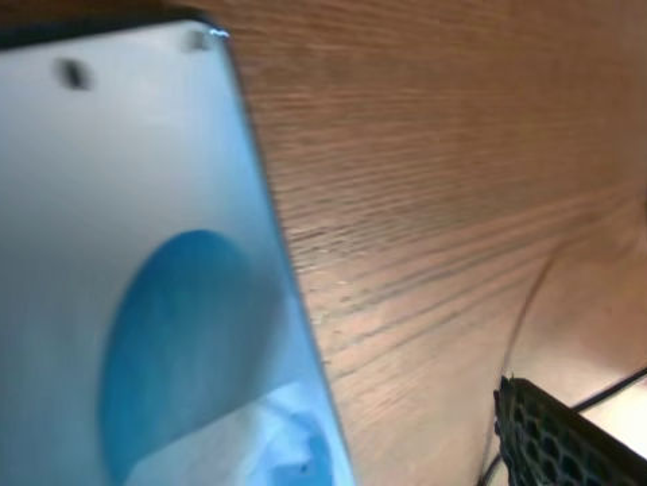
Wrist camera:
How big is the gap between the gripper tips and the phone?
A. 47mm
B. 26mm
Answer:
A
